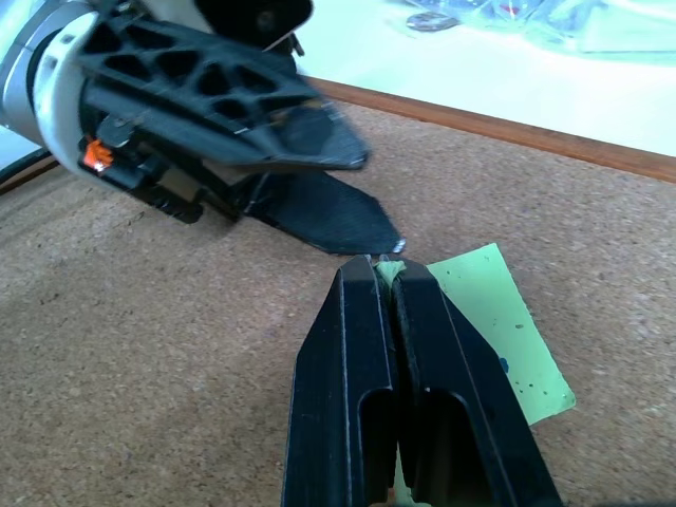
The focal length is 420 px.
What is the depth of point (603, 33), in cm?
30.6
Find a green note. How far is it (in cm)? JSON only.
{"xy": [507, 338], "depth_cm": 13.6}
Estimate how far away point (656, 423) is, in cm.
11.4
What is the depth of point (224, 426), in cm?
12.7
